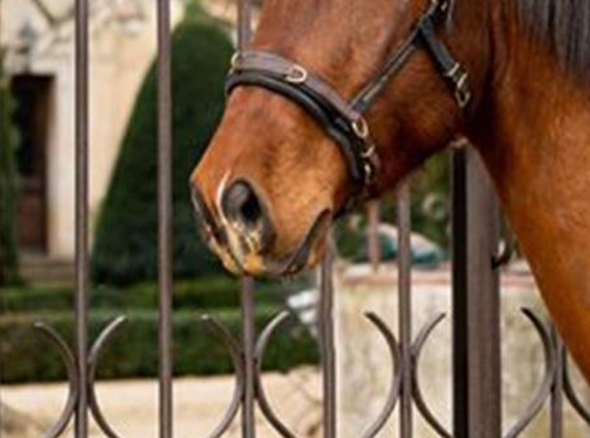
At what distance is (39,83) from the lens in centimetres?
4880

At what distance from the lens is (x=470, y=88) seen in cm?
502

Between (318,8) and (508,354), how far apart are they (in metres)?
9.32

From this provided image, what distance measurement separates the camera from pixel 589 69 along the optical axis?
5.04m

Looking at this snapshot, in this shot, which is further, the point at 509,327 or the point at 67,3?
the point at 67,3

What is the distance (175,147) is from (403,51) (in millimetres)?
31407

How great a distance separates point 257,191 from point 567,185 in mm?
605

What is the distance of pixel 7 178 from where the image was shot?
36064mm

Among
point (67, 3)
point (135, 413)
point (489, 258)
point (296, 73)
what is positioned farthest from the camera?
point (67, 3)

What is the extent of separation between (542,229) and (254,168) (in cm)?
61

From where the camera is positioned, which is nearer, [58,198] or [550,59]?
[550,59]

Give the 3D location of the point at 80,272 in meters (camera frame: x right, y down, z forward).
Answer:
(-0.40, 0.10, 6.75)

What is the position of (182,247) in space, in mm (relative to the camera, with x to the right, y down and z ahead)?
(-1063, 272, 34305)

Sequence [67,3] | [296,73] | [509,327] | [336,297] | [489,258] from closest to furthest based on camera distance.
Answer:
[296,73] → [489,258] → [509,327] → [336,297] → [67,3]

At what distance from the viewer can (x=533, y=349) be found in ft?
46.2

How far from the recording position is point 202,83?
3593 cm

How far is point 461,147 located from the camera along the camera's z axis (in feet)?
18.3

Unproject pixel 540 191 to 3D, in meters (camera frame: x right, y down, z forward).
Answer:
(0.35, -0.04, 5.10)

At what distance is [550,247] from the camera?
5.12 meters

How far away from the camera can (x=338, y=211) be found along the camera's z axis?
4897mm

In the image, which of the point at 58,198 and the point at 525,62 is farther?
the point at 58,198

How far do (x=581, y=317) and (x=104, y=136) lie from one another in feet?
143

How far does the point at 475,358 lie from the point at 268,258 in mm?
2580
